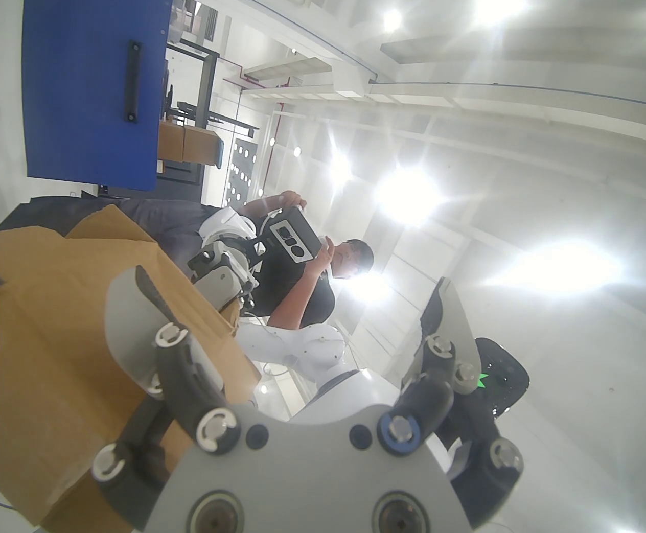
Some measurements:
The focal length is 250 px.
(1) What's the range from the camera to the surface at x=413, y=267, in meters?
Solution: The surface at x=413, y=267 sits about 5.619 m away.
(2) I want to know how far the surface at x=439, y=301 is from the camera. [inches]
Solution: The camera is 4.2 in from the surface at x=439, y=301.
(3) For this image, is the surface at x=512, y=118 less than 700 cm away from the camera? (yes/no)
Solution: yes
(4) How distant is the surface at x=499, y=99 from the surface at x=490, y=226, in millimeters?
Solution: roughly 2266 mm
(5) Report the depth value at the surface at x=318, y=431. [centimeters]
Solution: The camera is 6.1 cm from the surface at x=318, y=431.
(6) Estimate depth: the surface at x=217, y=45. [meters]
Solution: About 5.530 m from the camera.
